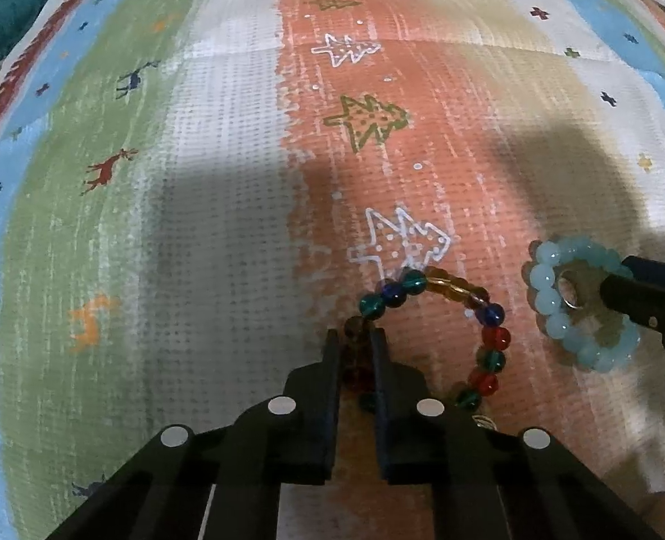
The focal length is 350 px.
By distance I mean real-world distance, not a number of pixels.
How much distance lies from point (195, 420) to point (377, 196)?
0.382 ft

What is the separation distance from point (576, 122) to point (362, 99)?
0.14 metres

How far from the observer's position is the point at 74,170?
0.16m

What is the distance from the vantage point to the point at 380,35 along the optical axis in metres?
0.19

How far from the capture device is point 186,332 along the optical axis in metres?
0.12

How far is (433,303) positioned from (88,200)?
178 millimetres

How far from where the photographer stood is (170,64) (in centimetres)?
18.4

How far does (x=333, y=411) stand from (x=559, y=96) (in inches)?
9.04

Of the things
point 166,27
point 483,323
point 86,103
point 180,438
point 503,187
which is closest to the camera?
point 180,438

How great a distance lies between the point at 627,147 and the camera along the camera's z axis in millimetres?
157

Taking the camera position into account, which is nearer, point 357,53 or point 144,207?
point 144,207

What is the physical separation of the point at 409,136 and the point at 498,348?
10.6 cm

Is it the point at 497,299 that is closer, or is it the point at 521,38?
the point at 497,299

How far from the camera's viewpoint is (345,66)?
0.578 ft

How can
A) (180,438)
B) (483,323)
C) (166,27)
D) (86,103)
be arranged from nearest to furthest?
(180,438) < (483,323) < (86,103) < (166,27)

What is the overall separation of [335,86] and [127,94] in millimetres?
139

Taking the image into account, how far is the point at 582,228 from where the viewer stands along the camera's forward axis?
138mm

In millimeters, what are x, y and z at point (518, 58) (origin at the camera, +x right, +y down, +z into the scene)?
(129, -149, 184)

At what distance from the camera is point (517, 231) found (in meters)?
0.14

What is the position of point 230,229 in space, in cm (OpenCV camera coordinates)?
(-4.3, -1.7, 14.0)

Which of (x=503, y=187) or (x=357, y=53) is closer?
(x=503, y=187)

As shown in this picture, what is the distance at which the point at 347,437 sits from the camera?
0.11m

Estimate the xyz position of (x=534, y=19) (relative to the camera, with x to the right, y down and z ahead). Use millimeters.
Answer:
(177, -224, 208)
